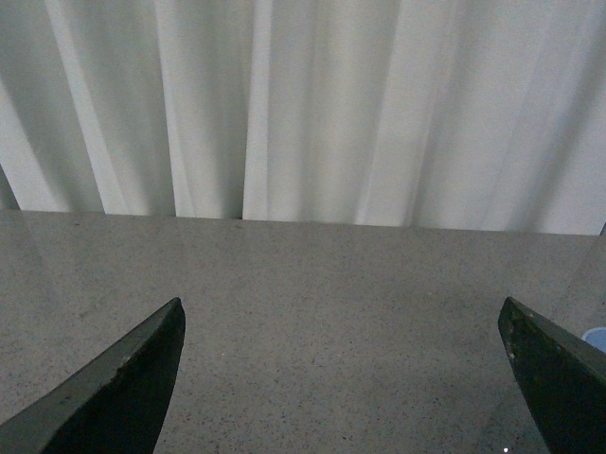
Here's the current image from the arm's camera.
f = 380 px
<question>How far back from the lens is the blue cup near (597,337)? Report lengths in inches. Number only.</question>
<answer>13.7</answer>
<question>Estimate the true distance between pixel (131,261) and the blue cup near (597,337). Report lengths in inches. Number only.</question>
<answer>22.7</answer>
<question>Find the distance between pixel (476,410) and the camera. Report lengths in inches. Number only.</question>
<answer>14.3</answer>
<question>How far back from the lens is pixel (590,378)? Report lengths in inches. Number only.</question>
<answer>2.8</answer>
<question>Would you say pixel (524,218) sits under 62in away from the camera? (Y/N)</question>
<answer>Y</answer>
